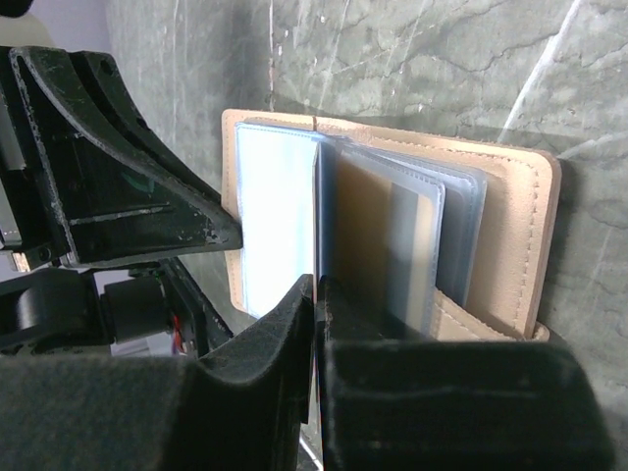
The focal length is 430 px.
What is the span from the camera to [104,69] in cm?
22.3

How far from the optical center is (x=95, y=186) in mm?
210

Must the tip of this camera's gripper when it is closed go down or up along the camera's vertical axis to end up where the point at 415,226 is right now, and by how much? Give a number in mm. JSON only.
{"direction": "up", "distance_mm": 20}

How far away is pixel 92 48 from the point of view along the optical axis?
59.4 cm

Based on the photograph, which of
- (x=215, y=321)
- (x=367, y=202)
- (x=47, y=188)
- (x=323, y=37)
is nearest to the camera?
(x=367, y=202)

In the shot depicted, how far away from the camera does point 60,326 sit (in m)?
0.371

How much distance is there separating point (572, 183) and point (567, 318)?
0.102 feet

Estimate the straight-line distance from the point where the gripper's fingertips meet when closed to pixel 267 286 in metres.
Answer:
0.059

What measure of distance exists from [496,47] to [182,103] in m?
0.283

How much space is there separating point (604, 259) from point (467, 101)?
0.165 feet

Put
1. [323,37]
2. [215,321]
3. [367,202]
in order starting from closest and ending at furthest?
[367,202] → [323,37] → [215,321]

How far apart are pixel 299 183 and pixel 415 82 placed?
0.203 ft

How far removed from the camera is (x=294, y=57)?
0.177 m

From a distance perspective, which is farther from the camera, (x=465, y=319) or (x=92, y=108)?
(x=92, y=108)

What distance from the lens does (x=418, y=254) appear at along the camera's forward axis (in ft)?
0.371

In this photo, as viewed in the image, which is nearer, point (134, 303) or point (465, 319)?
point (465, 319)

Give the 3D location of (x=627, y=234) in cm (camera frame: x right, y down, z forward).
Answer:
(6.2, 0.0, 8.0)

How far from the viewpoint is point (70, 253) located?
208 millimetres

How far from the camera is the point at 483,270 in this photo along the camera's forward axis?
0.345 ft

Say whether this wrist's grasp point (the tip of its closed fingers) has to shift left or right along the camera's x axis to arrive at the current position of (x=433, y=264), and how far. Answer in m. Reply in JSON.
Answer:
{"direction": "right", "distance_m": 0.029}

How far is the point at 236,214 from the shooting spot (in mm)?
209

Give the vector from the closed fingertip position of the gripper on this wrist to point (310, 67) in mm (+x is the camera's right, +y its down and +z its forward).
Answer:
(-3, -85, 19)

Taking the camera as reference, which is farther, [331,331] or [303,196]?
[303,196]

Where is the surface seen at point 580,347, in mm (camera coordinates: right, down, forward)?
(60, 25, 92)

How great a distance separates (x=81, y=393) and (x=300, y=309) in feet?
0.262

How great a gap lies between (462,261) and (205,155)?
24.1 centimetres

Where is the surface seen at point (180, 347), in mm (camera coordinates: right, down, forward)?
(-136, 114, 439)
